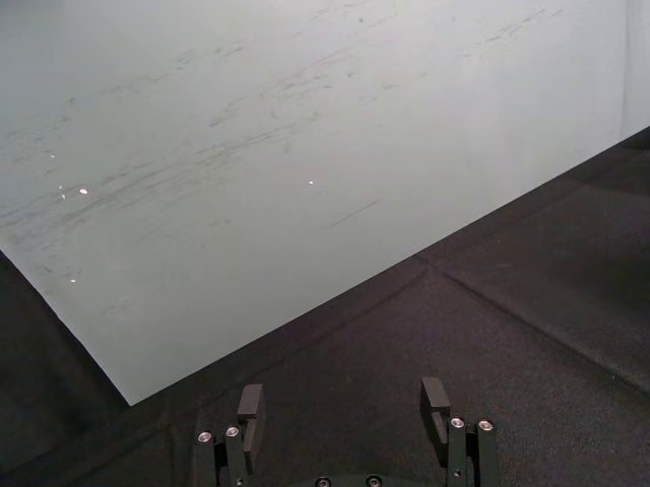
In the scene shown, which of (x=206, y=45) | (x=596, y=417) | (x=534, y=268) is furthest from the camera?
(x=206, y=45)

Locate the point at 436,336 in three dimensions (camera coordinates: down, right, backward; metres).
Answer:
(0.102, 0.118, -0.443)

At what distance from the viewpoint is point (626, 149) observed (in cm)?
62.0

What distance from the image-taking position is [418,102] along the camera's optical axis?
660mm

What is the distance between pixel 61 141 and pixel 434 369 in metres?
0.630

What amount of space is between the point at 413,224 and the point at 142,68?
50.3 cm

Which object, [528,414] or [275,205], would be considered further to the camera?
[275,205]

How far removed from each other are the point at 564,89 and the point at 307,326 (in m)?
0.615

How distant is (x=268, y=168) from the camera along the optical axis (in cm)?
65.7

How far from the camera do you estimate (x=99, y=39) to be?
0.598 metres

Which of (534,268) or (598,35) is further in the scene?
(598,35)

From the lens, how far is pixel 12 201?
2.050 feet

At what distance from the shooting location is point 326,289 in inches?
28.06

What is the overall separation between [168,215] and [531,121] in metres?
0.651

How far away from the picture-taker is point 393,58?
2.094 feet

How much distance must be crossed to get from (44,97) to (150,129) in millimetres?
161

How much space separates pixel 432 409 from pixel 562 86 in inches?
29.65

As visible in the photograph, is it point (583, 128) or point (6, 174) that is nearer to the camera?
point (6, 174)

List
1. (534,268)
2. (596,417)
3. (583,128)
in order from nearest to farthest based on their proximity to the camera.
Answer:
(596,417) < (534,268) < (583,128)

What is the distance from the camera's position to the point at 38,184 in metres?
0.624

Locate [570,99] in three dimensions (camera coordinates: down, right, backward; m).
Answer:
(-0.262, 0.439, -0.725)

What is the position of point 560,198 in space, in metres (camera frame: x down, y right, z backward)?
(-0.066, 0.334, -0.577)

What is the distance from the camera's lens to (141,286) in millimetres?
675
